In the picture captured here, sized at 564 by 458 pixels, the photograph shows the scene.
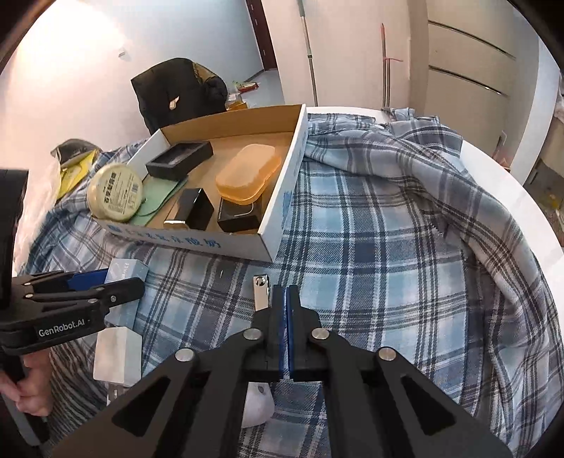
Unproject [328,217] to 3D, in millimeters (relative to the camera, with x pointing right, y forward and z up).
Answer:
(40, 178, 15)

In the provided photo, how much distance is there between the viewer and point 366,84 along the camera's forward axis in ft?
3.694

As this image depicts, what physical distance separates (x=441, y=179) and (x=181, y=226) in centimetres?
20.8

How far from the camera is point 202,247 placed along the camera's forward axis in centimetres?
16.6

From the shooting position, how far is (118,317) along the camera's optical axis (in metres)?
0.133

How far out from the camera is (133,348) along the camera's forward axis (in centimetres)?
12.5

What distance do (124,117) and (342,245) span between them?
2096 millimetres

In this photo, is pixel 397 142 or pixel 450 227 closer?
pixel 450 227

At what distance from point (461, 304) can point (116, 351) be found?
26.0 cm

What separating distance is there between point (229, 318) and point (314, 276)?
0.224 ft

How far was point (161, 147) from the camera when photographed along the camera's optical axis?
29.4 cm

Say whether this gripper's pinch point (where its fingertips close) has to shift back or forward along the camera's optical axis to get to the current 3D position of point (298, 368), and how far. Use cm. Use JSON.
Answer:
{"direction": "back", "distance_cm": 6.3}

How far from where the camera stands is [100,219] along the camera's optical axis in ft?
0.604

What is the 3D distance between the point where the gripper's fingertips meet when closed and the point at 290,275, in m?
0.027

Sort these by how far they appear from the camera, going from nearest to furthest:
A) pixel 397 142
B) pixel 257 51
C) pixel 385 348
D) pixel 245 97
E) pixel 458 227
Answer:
pixel 385 348, pixel 458 227, pixel 397 142, pixel 245 97, pixel 257 51

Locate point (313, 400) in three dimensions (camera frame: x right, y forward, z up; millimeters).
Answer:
(20, 102, -100)

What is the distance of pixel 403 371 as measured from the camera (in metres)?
0.053

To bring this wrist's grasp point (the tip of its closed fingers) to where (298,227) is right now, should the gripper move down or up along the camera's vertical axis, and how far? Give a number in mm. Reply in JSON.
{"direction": "up", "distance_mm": 43}

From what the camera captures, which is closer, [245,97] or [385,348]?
[385,348]

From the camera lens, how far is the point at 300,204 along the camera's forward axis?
0.192 metres

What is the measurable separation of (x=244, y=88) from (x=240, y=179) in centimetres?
317.2

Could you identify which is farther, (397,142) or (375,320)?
(397,142)

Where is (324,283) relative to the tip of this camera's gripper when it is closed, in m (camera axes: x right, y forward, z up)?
(0.029, 0.017, 0.003)

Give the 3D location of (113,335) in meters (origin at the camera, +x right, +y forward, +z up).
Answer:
(-0.135, 0.122, -0.081)

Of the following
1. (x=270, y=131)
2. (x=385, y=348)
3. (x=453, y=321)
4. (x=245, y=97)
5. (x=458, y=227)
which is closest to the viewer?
(x=385, y=348)

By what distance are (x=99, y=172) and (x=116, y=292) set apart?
0.146 meters

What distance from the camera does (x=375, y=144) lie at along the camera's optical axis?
16.9 cm
